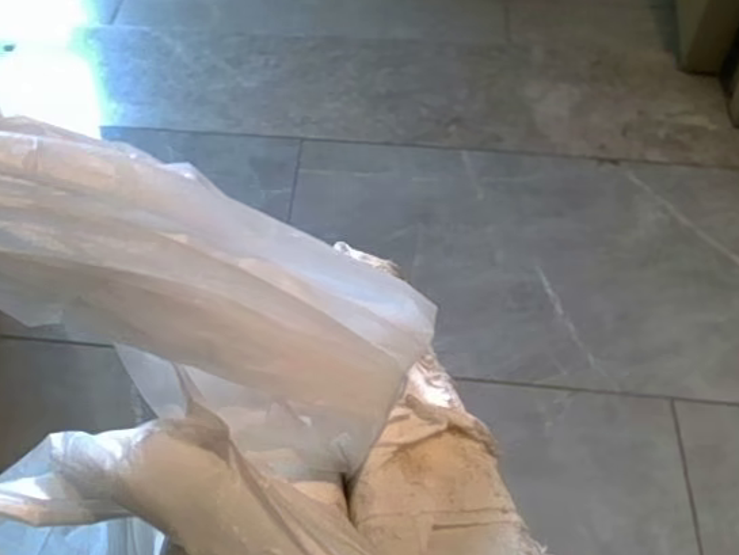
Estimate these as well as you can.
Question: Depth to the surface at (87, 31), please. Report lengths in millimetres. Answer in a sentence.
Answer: As far as I can tell, the surface at (87, 31) is 1341 millimeters from the camera.

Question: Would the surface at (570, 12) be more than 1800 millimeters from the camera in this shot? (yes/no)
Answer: no

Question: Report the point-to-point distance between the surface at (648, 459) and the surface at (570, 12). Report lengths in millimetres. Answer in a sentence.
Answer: A straight line from the surface at (648, 459) to the surface at (570, 12) would be 807 millimeters long.

